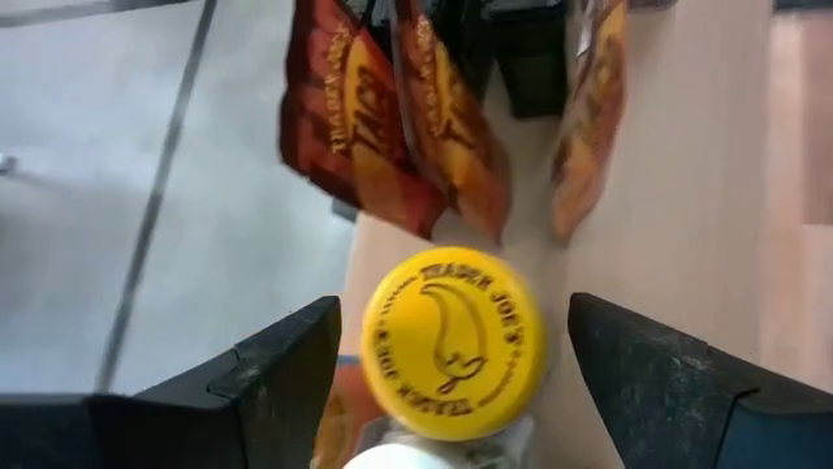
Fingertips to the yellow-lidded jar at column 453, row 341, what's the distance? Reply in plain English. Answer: Distance from the claw tips to the yellow-lidded jar at column 453, row 341 is estimated at 0.008 meters.
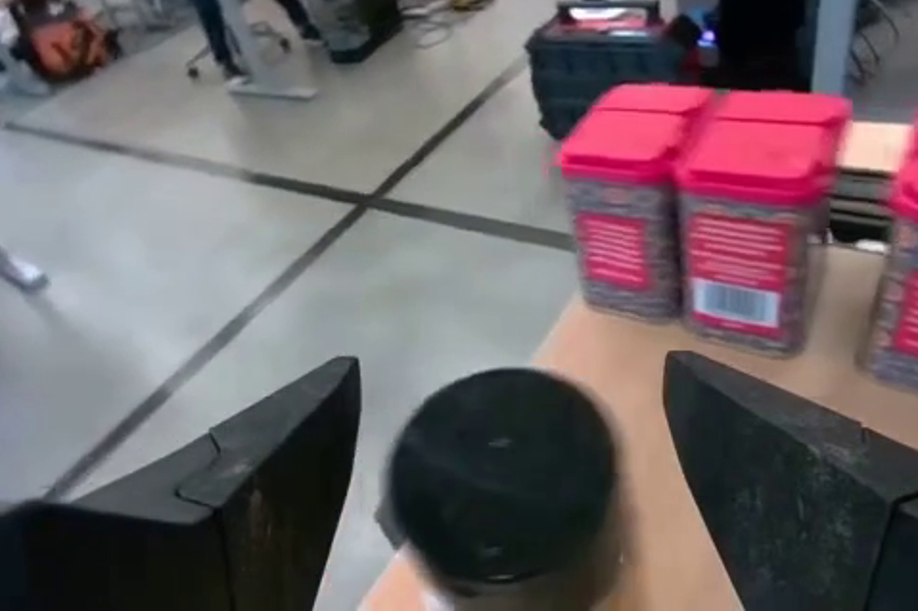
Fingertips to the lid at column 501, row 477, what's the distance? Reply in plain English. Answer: Distance from the claw tips to the lid at column 501, row 477 is estimated at 0.019 meters.
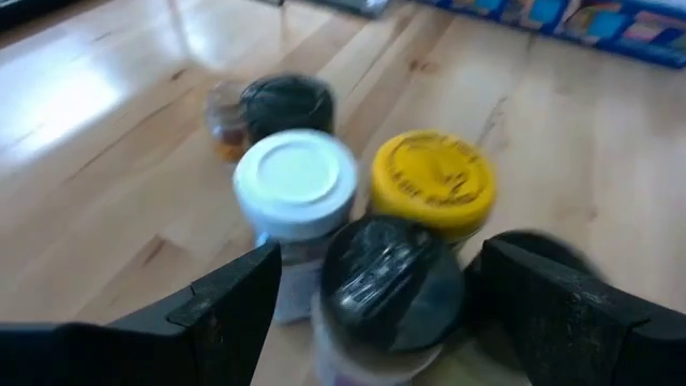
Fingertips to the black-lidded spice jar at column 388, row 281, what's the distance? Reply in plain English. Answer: Distance from the claw tips to the black-lidded spice jar at column 388, row 281 is estimated at 0.008 meters.
